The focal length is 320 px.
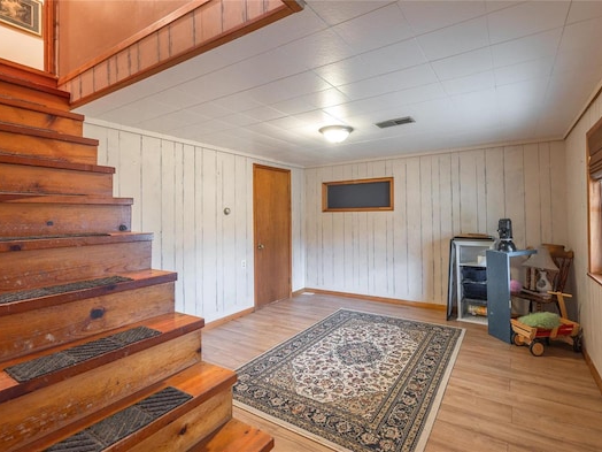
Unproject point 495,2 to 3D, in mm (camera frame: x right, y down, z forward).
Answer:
(839, -958, 1335)

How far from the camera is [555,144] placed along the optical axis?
3.75 meters

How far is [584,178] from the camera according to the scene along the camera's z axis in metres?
2.76

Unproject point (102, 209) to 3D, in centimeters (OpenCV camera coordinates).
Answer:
(-111, -9, 184)

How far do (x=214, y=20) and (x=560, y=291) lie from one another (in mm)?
4126

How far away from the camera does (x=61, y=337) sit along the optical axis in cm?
132

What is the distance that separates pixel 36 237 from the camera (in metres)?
1.56

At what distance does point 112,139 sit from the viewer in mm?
3196

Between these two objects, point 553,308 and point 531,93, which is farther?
point 553,308

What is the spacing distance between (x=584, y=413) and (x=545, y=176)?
2.78 m

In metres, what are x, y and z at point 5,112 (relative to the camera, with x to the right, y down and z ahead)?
(-1.76, -0.68, 1.99)

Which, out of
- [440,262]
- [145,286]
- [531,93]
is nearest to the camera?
[145,286]

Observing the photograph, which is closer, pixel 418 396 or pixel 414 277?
pixel 418 396

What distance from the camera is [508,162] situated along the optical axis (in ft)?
13.2

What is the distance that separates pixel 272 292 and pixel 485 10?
4.51 m

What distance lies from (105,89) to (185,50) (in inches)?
35.7

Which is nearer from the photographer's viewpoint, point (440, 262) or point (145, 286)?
point (145, 286)

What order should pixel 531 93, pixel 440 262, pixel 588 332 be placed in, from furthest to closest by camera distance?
pixel 440 262 > pixel 588 332 > pixel 531 93

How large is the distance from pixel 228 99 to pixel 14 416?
2.16m

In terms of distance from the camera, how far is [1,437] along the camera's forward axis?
39.5 inches

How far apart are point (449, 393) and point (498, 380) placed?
1.71 feet

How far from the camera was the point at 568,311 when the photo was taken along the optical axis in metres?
3.59

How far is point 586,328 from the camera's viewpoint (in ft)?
9.41
